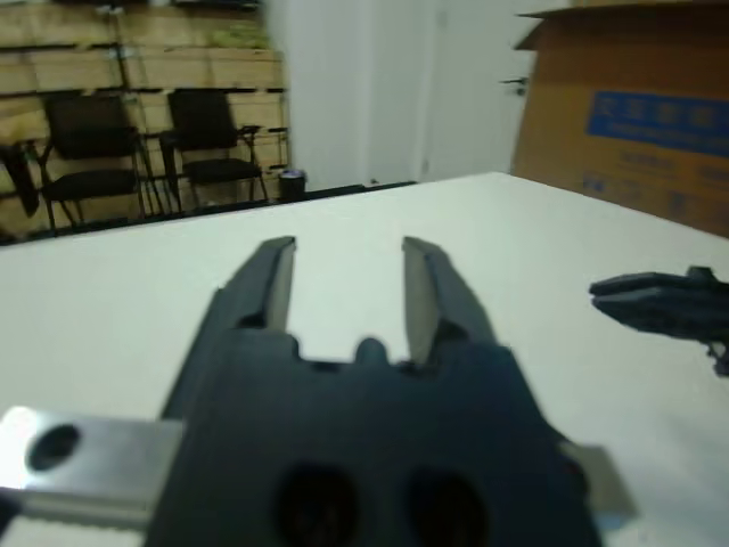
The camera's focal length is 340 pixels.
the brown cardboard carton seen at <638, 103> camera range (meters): 0.685
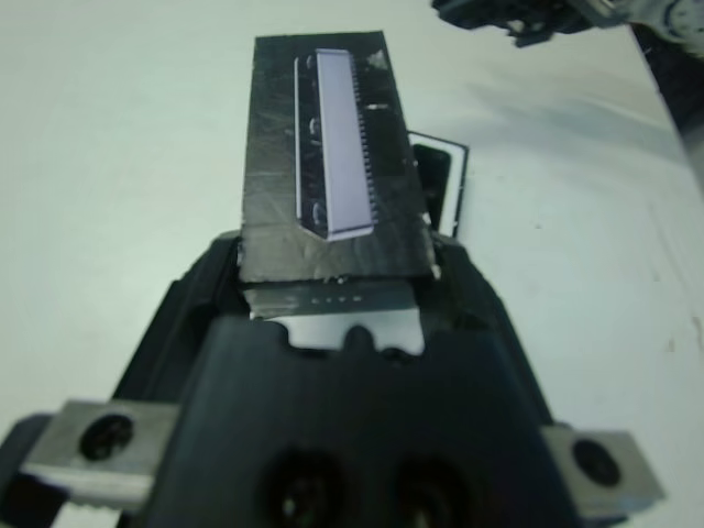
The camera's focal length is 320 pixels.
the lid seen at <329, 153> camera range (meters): 0.106
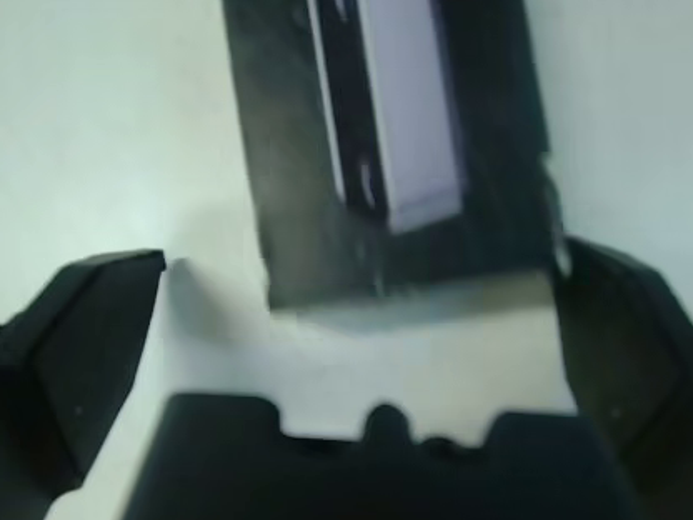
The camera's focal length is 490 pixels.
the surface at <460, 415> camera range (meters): 0.102
